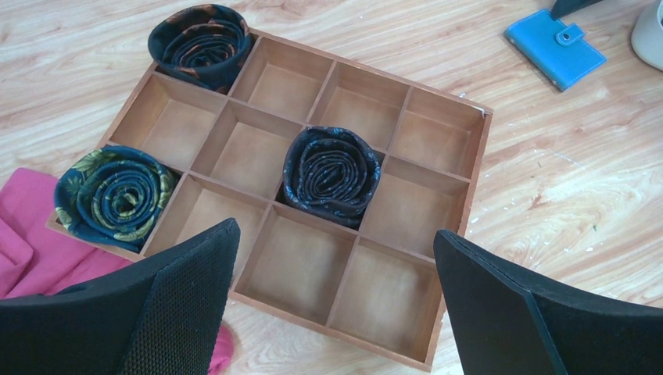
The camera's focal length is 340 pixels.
Q: Quick check: fingertips to the wallet at <551, 43>, along the approach axis, how far?
A: 32.4 centimeters.
Q: Moving forward 7 centimeters along where it's aimed, does the hand stay short of the tray at <344, 280>?
A: No.
Q: right of the claw: the wallet at <551, 43>?
A: Yes.
Q: How far do I need to slide sideways to line up with the tray at <344, 280>?
A: Right by 0.6 centimeters.
